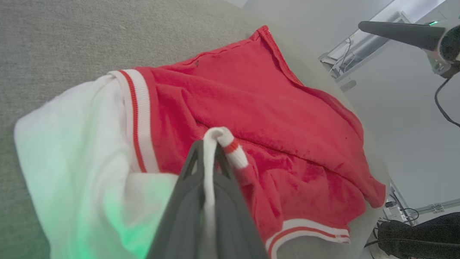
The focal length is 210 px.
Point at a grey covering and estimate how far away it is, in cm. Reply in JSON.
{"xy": [44, 23], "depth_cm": 14.5}
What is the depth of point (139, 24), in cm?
19.8
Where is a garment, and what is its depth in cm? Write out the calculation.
Position in the image: (234, 88)
Opposite edges: (219, 48), (281, 244)
Size in pixels = sqrt((281 - 219)**2 + (244 - 48)**2) = 206 px
Actual size ~ 20.3 cm
Depth = focal length * actual size / size in pixels = 210 * 20.3 / 206 = 20.7 cm
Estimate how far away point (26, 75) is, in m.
0.122
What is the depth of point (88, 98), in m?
0.123
